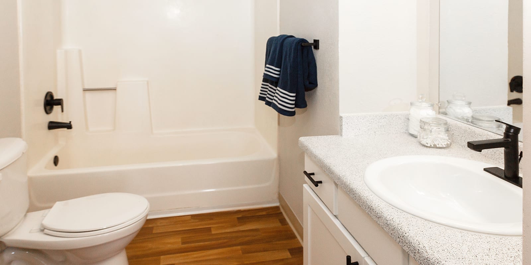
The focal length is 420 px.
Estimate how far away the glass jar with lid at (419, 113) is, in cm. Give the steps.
Opposite edges: (417, 100), (416, 137)
True size ≈ 14.0 cm
Size in the image = √((417 - 416)² + (137 - 100)²) = 37 px
Depth = focal length × true size / size in the image = 420 × 14.0 / 37 = 158.9 cm
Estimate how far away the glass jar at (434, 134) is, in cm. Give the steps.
Opposite edges: (417, 136), (449, 136)
True size ≈ 10.9 cm
Size in the image = 449 - 417 = 32 px
Depth = focal length × true size / size in the image = 420 × 10.9 / 32 = 143.1 cm
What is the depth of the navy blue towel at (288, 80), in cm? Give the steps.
Opposite edges: (289, 35), (289, 116)
True size ≈ 38.2 cm
Size in the image = 116 - 35 = 81 px
Depth = focal length × true size / size in the image = 420 × 38.2 / 81 = 198.1 cm
